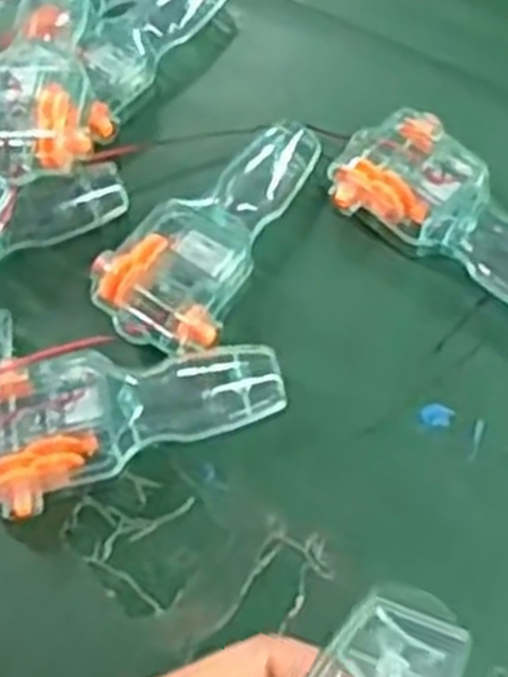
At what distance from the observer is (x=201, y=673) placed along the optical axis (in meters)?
0.286

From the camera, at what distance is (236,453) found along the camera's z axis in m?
0.415

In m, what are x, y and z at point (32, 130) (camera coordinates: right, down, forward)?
(-0.098, -0.091, 0.433)

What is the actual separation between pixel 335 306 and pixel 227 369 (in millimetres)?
62

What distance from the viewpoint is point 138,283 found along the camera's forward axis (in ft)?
1.400

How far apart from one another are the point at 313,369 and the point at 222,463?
2.16 inches

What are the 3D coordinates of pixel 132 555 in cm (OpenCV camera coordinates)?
(-4.7, 8.1, 40.3)

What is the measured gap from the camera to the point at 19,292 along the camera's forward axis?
0.456 meters

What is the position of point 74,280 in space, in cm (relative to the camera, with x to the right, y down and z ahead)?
(-8.2, -2.7, 45.5)

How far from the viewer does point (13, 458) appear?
0.396m

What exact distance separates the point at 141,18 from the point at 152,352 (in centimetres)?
19.0

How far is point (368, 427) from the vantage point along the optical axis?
419 mm

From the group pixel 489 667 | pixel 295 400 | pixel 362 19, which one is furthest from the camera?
pixel 362 19

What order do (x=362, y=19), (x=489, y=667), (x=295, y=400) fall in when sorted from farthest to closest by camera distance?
1. (x=362, y=19)
2. (x=295, y=400)
3. (x=489, y=667)

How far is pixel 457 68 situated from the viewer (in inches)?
20.22

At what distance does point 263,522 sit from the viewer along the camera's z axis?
1.325ft

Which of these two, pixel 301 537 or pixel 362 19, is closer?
pixel 301 537

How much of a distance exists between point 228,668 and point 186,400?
0.137 m

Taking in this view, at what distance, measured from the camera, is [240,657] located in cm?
29.3

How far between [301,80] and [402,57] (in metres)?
0.057

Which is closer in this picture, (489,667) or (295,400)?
(489,667)

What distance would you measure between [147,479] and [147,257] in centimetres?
9.1

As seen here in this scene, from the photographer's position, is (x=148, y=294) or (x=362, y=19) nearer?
(x=148, y=294)
